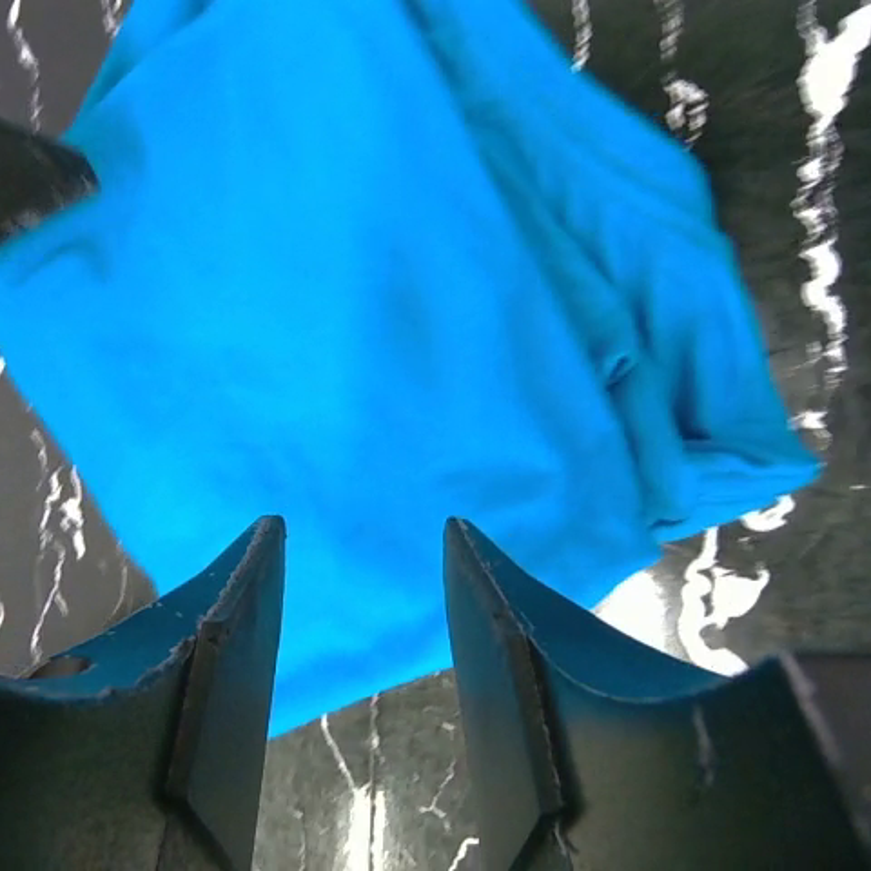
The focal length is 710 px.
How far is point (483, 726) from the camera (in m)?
0.100
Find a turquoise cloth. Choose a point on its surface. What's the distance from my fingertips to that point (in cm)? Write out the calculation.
Where the fingertips would meet: pixel (361, 536), depth ≈ 14.9 cm
Turquoise cloth: pixel (389, 282), depth ≈ 21.5 cm
Ahead = object depth − fingertip depth = 21.5 − 14.9 = 6.6 cm
Right of the fingertips ≈ 0.8 cm
Down from the fingertips ≈ -6.8 cm
Distance = √(ahead² + right² + down²) = √(6.6² + 0.8² + (-6.8)²) = 9.5 cm
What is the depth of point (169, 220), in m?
0.232
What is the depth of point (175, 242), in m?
0.234
